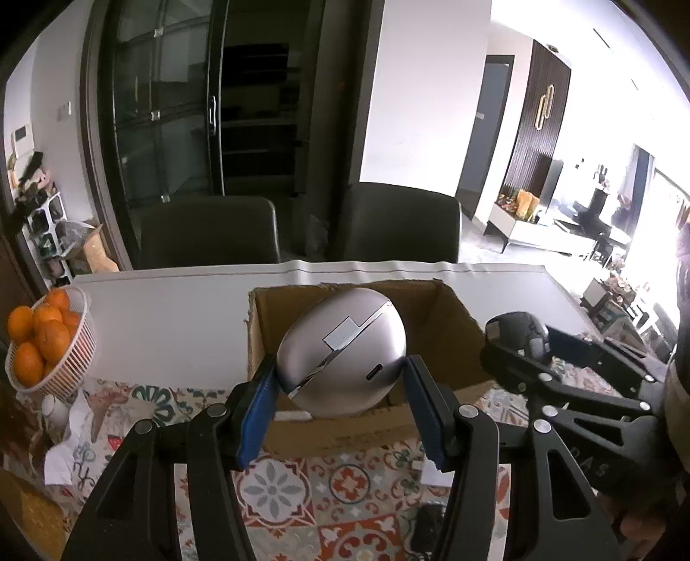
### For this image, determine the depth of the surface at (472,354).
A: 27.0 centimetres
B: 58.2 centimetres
A

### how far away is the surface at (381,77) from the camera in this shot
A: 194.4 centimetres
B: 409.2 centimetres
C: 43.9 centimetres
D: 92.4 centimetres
D

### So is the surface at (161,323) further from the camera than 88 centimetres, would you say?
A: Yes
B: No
B

